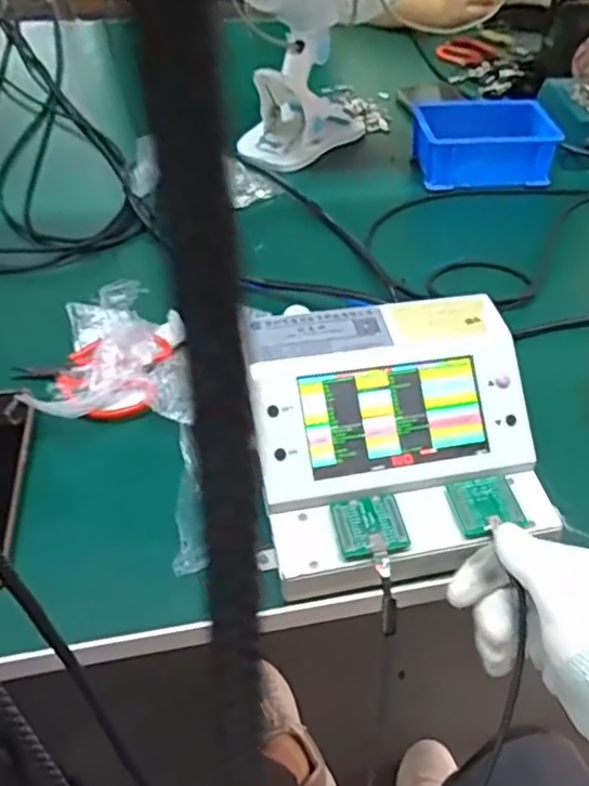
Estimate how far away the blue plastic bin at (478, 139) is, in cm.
73.4
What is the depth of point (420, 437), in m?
0.383
